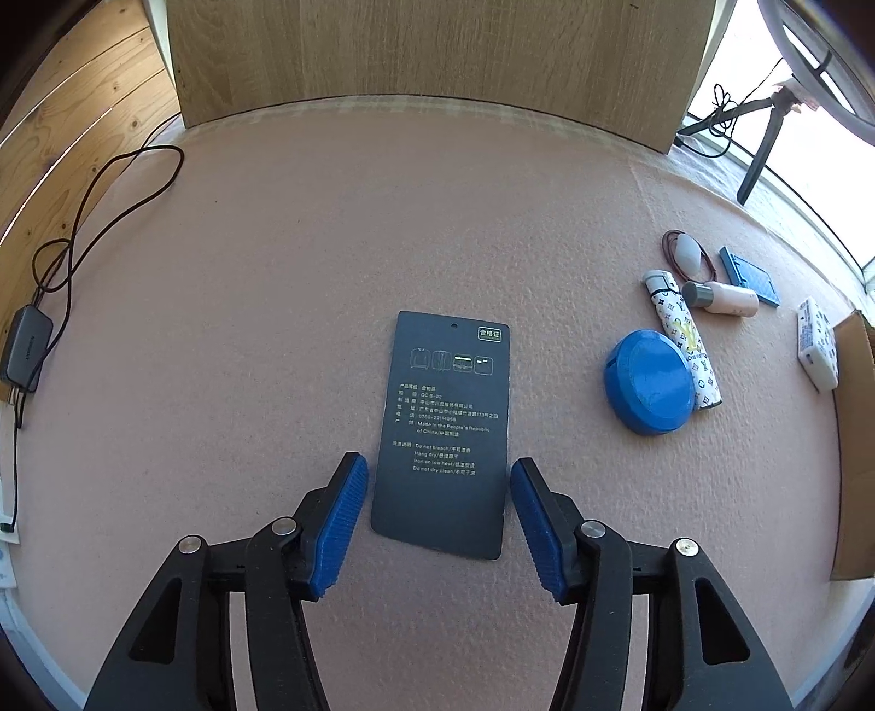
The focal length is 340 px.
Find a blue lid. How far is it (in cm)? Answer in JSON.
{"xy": [648, 381], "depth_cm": 12.7}
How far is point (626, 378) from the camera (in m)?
0.13
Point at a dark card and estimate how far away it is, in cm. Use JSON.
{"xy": [442, 465], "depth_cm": 12.4}
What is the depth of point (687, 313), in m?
0.15
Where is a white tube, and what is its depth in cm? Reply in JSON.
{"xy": [678, 327], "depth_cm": 14.3}
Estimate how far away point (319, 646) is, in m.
0.10
